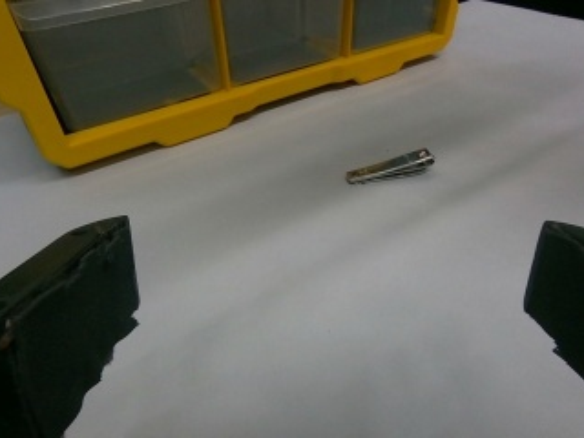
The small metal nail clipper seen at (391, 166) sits 25 centimetres from the camera.
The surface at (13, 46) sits 21 centimetres from the camera.
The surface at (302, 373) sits 16 centimetres from the camera.
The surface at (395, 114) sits 33 centimetres from the camera.
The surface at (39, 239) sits 22 centimetres from the camera.
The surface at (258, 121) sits 32 centimetres from the camera.
